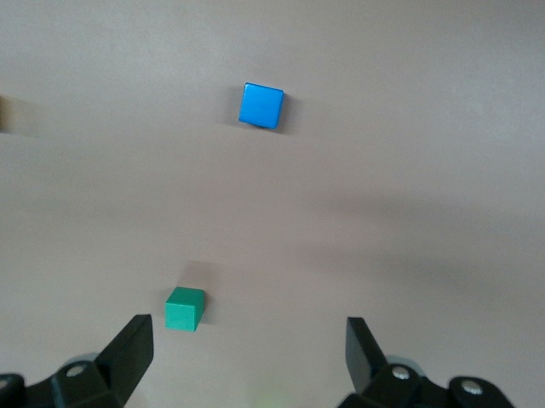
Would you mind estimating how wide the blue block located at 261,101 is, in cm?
approximately 5.1 cm
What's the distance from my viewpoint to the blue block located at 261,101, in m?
approximately 0.426 m
